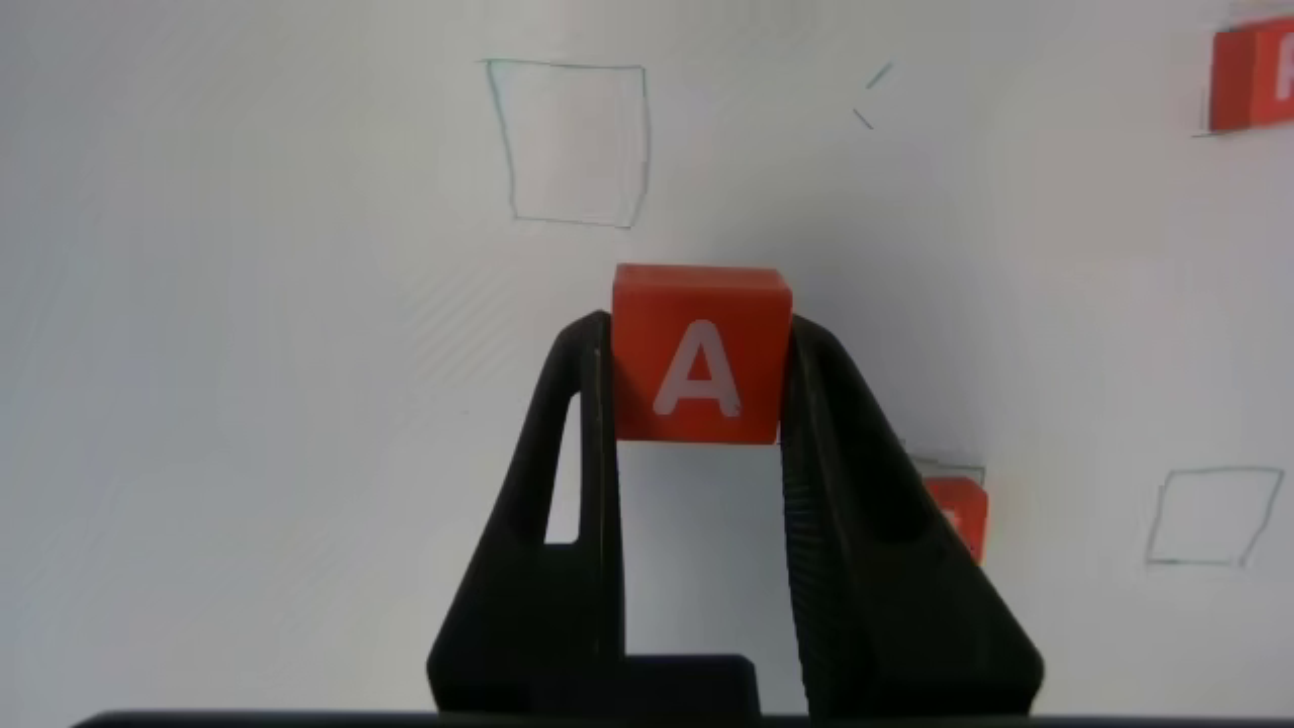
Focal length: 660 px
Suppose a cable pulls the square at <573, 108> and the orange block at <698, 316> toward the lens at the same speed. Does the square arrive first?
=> no
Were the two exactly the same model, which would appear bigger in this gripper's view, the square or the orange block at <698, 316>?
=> the orange block
